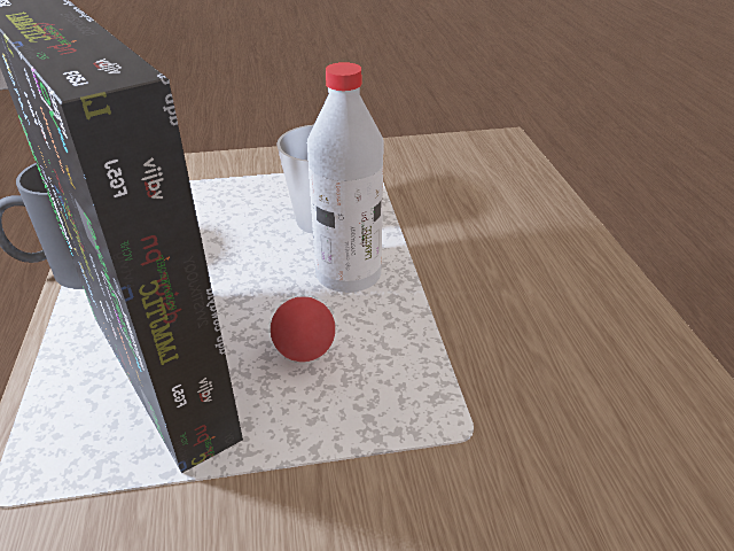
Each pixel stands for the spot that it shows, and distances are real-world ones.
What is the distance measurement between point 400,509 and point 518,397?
5.70 inches

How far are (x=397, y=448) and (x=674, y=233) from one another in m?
1.787

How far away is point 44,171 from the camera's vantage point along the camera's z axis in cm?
45.6

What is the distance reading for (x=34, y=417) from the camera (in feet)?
1.628

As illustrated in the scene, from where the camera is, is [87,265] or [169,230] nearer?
[169,230]

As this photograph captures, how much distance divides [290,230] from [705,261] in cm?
158.8

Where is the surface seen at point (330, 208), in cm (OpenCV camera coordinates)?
(-3.3, -6.1, 55.9)

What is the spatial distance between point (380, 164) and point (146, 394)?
27.4cm

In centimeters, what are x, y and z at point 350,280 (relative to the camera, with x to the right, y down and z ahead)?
(-1.6, 0.5, 60.8)

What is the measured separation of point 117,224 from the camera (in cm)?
32.2

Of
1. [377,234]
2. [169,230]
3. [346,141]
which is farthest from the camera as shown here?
[377,234]

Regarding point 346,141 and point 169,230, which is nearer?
point 169,230

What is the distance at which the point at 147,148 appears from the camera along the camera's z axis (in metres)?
0.311

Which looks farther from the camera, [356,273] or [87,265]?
[356,273]

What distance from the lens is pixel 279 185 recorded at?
0.783m

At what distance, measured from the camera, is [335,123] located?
519mm

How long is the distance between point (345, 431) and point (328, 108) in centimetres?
26.7

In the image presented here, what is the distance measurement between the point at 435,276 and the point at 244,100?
237.1 centimetres

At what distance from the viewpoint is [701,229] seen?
6.486 ft

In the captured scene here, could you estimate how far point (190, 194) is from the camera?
1.113 feet

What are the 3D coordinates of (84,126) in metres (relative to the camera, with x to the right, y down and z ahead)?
(-0.132, -0.069, 0.287)

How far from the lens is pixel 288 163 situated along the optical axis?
2.104 ft

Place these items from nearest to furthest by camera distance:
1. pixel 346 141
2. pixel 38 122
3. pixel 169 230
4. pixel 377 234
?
pixel 169 230 < pixel 38 122 < pixel 346 141 < pixel 377 234
